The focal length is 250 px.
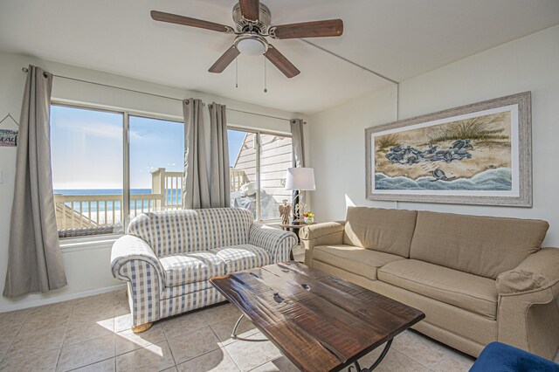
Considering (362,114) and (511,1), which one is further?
(362,114)

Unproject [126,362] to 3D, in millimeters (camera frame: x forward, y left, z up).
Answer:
(1723, 1038, -1198)

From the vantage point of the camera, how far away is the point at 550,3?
5.95ft

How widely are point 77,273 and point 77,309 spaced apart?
16.6 inches

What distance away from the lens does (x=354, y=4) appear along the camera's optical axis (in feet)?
5.98

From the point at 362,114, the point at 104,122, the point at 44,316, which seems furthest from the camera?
the point at 362,114

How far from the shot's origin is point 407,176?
3.07m

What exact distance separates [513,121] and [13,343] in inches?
176

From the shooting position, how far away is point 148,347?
6.19ft

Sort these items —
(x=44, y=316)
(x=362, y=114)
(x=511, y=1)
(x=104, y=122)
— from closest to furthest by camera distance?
(x=511, y=1) < (x=44, y=316) < (x=104, y=122) < (x=362, y=114)

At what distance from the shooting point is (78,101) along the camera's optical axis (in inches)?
110

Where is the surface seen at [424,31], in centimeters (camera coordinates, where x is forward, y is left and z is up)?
(213, -121, 130)

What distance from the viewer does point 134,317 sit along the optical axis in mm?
2053

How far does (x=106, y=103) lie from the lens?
2914 mm

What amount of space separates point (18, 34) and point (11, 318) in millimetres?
2502

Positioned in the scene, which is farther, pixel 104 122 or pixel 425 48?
pixel 104 122

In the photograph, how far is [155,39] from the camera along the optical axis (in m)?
2.25

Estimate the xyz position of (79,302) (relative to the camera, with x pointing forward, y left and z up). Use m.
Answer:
(2.63, 2.06, -1.20)

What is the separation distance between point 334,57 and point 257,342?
2.65 meters

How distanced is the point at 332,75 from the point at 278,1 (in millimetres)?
1359

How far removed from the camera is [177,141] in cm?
350

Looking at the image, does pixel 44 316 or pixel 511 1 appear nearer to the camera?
pixel 511 1

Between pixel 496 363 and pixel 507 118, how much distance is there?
2155 mm
